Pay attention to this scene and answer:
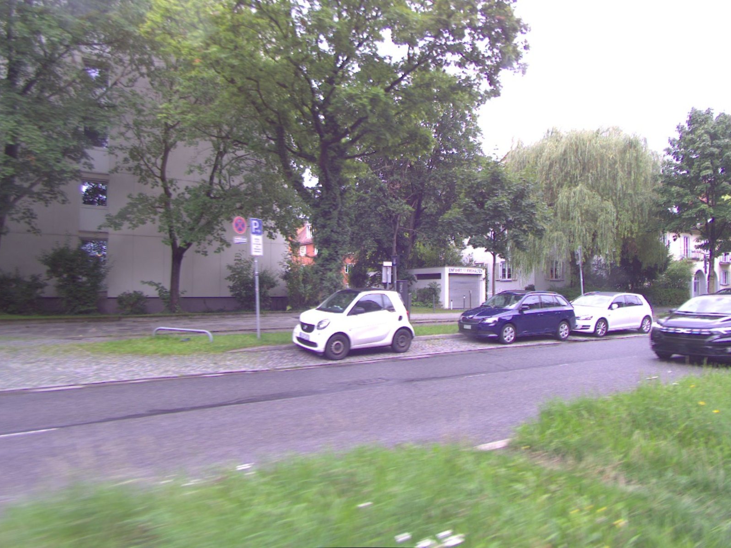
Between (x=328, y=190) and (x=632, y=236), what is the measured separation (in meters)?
24.1

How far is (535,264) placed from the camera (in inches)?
1119

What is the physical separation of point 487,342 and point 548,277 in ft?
79.0

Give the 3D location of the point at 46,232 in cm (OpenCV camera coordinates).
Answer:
(-1392, -176, 1977)

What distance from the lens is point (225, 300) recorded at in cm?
2216

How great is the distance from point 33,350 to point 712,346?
48.0 ft

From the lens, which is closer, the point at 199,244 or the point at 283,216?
the point at 283,216

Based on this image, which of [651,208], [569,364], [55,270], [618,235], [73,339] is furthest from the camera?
[618,235]

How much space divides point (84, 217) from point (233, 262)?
6.79 meters

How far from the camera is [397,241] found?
30850 millimetres

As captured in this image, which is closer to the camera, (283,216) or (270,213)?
(283,216)

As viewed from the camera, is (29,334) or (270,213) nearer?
(29,334)

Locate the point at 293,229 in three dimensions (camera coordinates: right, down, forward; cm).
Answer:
(-321, -191, 2004)

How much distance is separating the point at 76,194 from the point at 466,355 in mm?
19228

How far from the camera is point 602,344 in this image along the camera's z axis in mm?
11890

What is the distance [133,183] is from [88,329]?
9198 mm

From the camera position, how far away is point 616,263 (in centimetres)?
3277

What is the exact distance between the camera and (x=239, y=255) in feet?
70.5

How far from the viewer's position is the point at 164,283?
67.9 feet

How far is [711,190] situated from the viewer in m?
25.4

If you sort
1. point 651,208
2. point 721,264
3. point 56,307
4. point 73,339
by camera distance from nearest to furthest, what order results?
point 73,339
point 56,307
point 651,208
point 721,264

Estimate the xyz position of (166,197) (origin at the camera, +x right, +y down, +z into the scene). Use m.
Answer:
(-7.90, -2.92, 17.92)

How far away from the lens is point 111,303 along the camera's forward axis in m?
19.7
